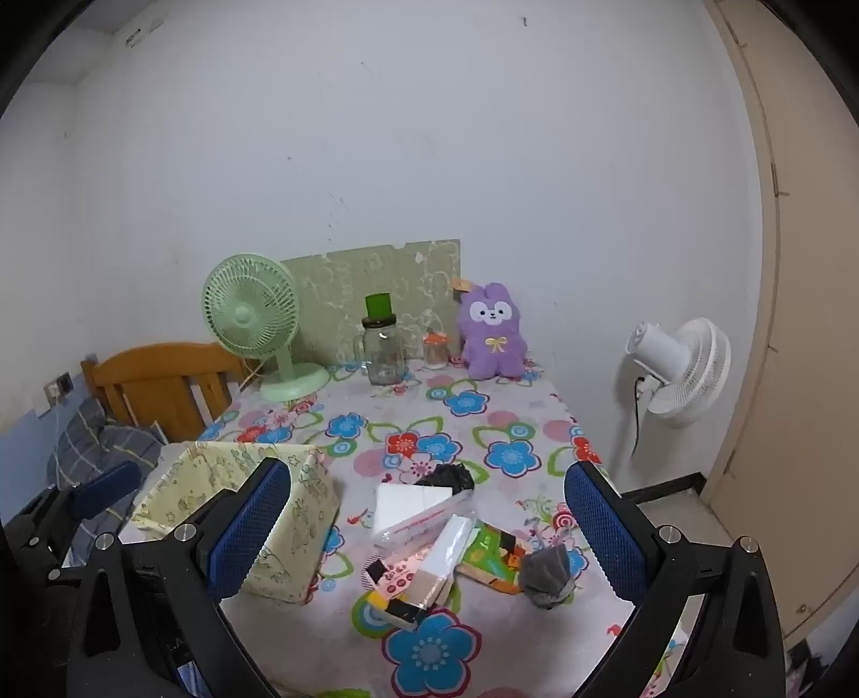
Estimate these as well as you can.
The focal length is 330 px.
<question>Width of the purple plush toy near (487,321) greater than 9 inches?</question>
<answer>no</answer>
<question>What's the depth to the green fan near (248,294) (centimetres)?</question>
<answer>around 54.3 centimetres</answer>
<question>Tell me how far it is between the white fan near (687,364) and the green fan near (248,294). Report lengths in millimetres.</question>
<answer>around 961 millimetres</answer>
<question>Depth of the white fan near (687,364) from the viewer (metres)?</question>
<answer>around 0.606 metres</answer>
